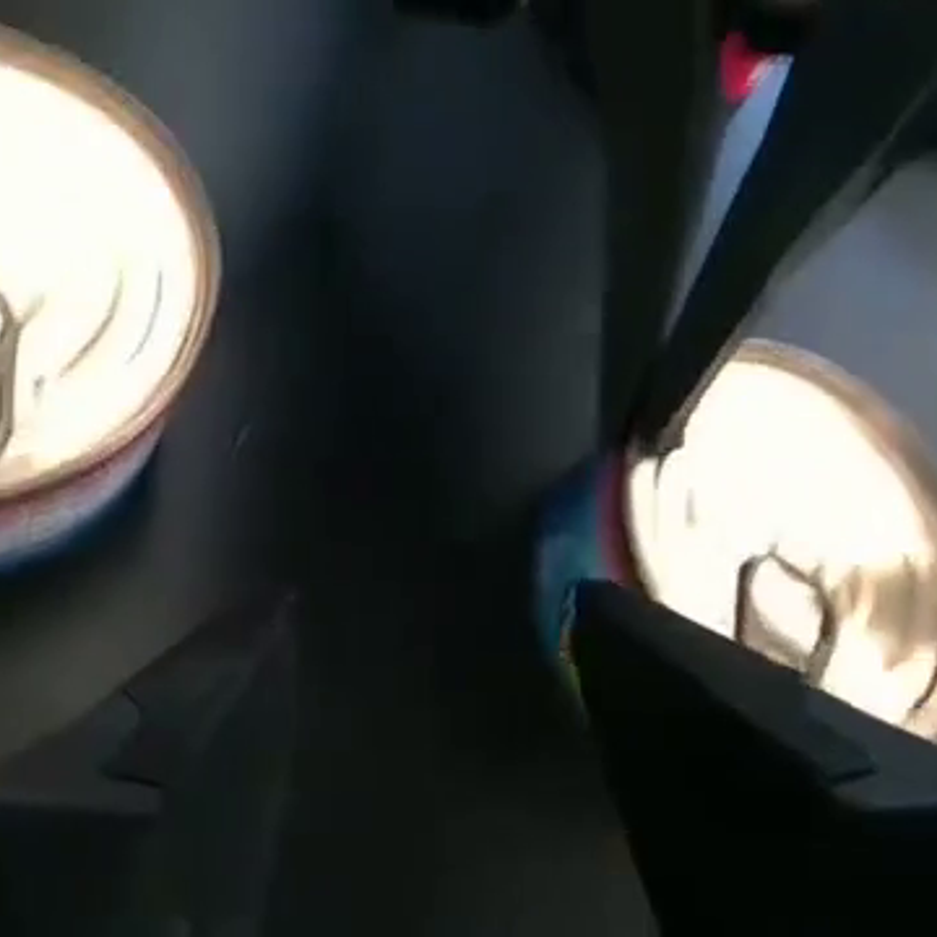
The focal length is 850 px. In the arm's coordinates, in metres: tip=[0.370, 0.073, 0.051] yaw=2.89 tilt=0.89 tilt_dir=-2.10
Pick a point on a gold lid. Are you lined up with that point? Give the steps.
Gold lid: pixel (808, 537)
Going straight down, the gripper lands at: (318, 709)
Offset right in the image ≈ 0.084 m
Offset up in the image ≈ 0.030 m
Image right, in the arm's axes = (cos(yaw), sin(yaw)) = (cos(2.89), sin(2.89)) = (-0.969, 0.249)
Image up, in the arm's axes = (-sin(yaw), cos(yaw)) = (-0.249, -0.969)
Move = offset right · image right + offset up · image up = 0.084 · (-0.969, 0.249) + 0.030 · (-0.249, -0.969) = (-0.089, -0.008) m
Target = tip + move = (0.370, 0.073) + (-0.089, -0.008) = (0.281, 0.065) m
Distance to move = √((-0.089)² + (-0.008)²) = 0.089 m
Lined up (within 0.02 m)? 0.089 ≥ 0.02, so no
